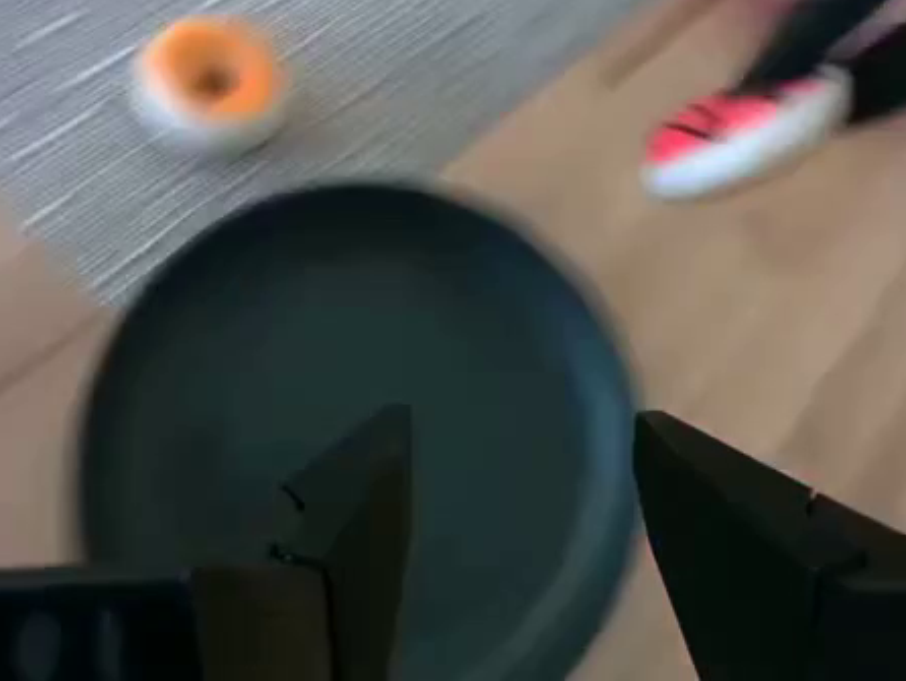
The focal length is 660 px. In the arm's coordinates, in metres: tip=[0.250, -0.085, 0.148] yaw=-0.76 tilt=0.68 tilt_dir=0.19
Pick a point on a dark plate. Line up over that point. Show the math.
Dark plate: at (328, 379)
Going straight down, the gripper lands at: (327, 444)
Gap right in the image ≈ -0.002 m
Gap up in the image ≈ 0.023 m
Image right, in the arm's axes = (cos(yaw), sin(yaw)) = (cos(-0.76), sin(-0.76)) = (0.725, -0.689)
Image up, in the arm's axes = (-sin(yaw), cos(yaw)) = (0.689, 0.725)
Move = gap right × image right + gap up × image up = -0.002 × (0.725, -0.689) + 0.023 × (0.689, 0.725) = (0.014, 0.018) m
Target = tip + move = (0.250, -0.085) + (0.014, 0.018) = (0.264, -0.067) m
Distance to move = √(0.014² + 0.018²) = 0.023 m
Lined up before moving (within 0.02 m)? 0.023 ≥ 0.02, so no
